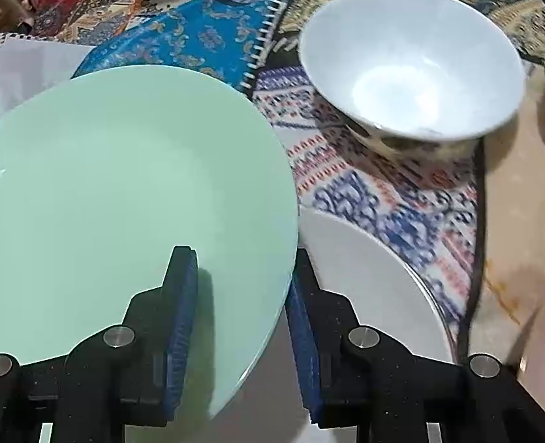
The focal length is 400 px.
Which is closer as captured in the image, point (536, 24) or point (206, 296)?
point (206, 296)

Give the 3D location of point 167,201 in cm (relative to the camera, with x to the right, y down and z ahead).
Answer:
(-3.7, -0.7, 14.0)

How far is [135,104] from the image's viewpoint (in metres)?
0.16

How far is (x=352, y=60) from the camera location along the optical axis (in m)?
0.25

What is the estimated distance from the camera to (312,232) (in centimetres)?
19.6

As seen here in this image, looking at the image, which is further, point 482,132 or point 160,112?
point 482,132

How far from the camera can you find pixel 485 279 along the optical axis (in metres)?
0.18

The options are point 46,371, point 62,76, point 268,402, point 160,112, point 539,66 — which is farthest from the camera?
point 62,76

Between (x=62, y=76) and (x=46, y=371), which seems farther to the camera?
(x=62, y=76)

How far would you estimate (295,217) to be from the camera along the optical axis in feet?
0.38

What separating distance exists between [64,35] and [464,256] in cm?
74.9

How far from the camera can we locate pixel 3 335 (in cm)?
12.5

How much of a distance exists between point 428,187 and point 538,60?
0.475 ft

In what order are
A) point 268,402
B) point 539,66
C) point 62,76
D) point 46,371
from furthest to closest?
point 62,76 → point 539,66 → point 268,402 → point 46,371

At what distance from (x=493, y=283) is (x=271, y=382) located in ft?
0.39

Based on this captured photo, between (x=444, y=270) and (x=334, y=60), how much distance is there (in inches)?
5.75

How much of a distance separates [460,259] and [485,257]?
0.045 feet

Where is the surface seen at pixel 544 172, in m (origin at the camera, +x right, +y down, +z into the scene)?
(0.164, -0.023, 0.201)

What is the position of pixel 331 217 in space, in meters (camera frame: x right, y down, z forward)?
(0.029, -0.002, 0.196)

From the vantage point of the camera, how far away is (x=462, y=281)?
0.600 ft

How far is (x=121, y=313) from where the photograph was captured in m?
0.12

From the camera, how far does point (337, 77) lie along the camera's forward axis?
0.25 meters
